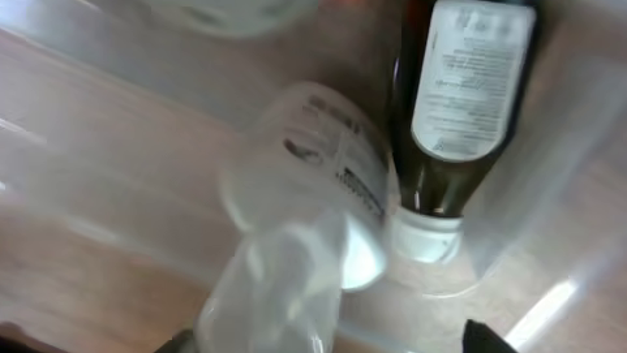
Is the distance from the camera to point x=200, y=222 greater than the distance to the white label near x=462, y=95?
yes

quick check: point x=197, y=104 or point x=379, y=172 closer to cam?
point x=379, y=172

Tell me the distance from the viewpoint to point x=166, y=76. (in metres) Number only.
0.224

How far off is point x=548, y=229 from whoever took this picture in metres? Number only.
0.224

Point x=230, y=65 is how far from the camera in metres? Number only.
0.215

